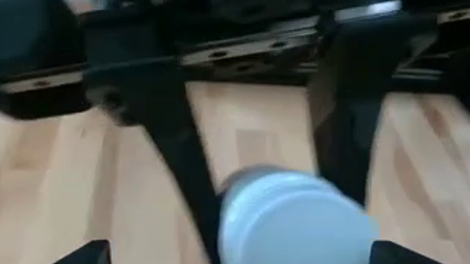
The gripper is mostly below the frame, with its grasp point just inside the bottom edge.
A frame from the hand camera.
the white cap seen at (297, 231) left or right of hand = Right
